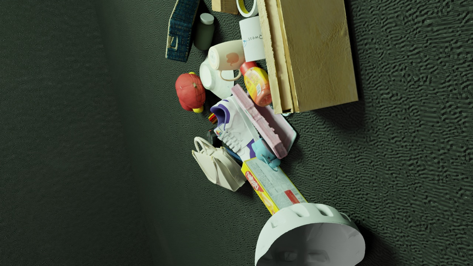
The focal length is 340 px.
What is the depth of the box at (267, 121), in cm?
92.9
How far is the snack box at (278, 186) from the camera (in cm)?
92.5
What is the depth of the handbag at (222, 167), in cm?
115.2
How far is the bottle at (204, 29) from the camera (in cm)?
108.3
